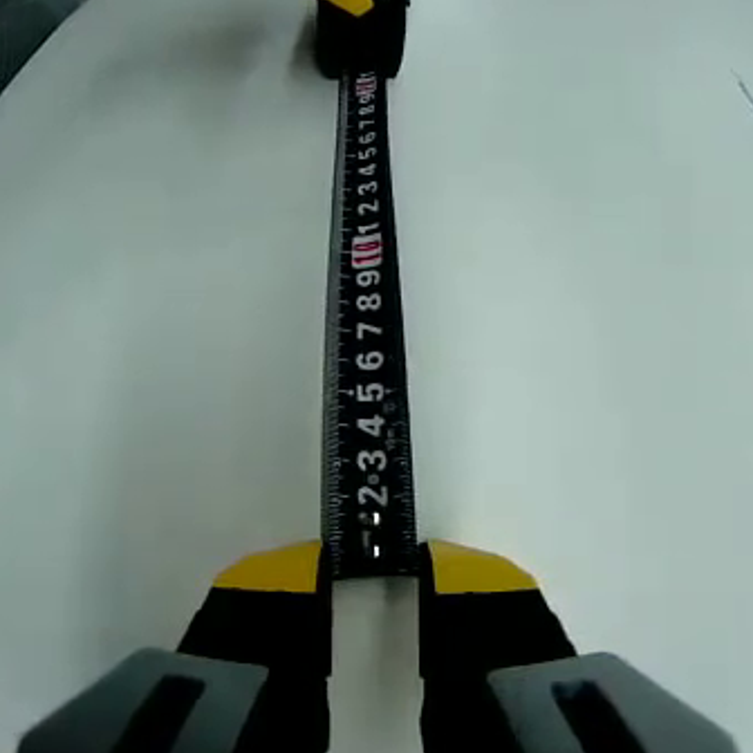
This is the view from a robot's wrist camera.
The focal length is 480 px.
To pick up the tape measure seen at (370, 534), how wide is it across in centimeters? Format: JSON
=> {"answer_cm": 2.2}
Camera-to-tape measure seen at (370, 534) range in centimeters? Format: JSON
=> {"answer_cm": 11.1}
